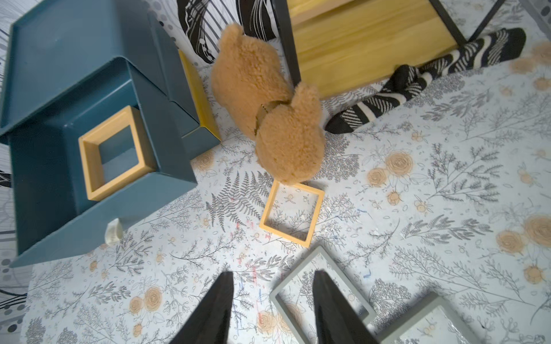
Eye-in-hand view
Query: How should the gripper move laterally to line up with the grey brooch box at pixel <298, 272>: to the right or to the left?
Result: Right
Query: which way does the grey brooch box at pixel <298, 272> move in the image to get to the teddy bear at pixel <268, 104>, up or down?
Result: Up
